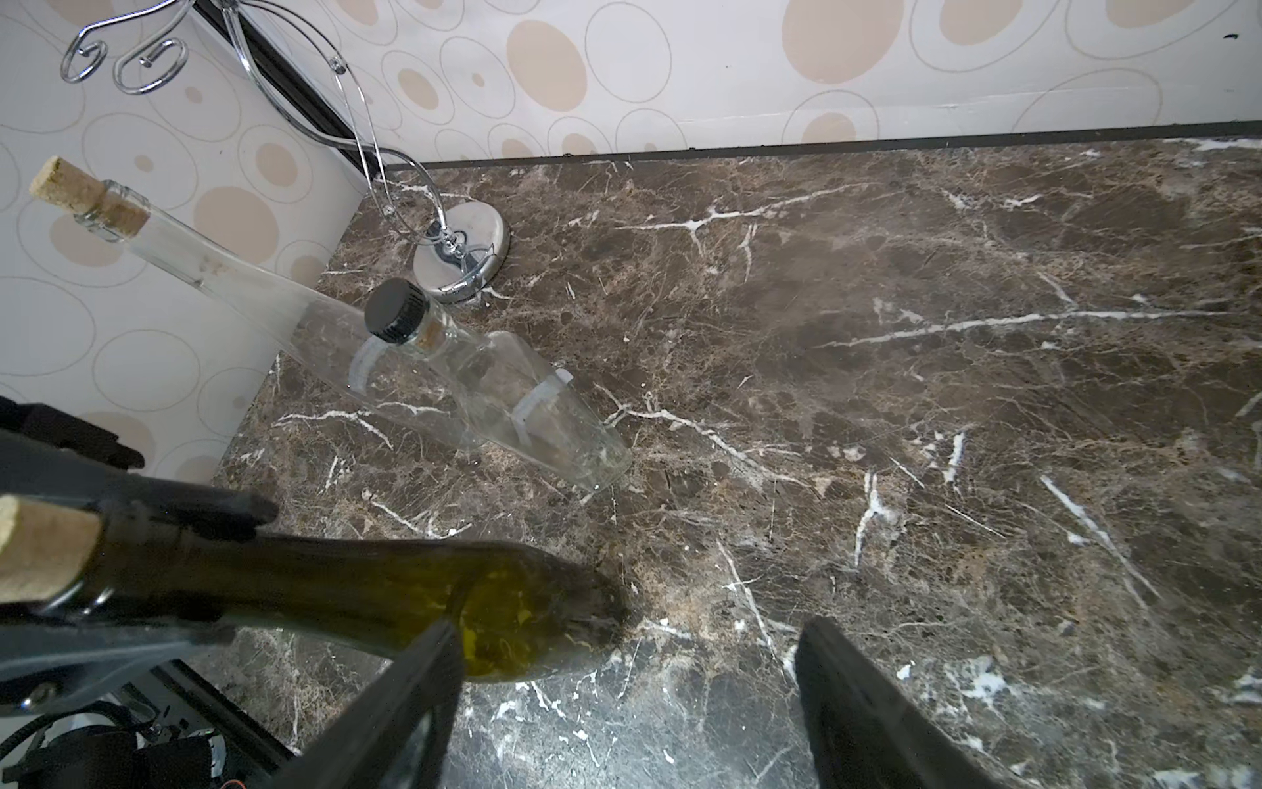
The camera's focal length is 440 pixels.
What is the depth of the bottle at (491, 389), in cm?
25.5
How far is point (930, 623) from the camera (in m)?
0.313
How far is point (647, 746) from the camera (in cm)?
34.1
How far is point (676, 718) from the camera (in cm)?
34.2
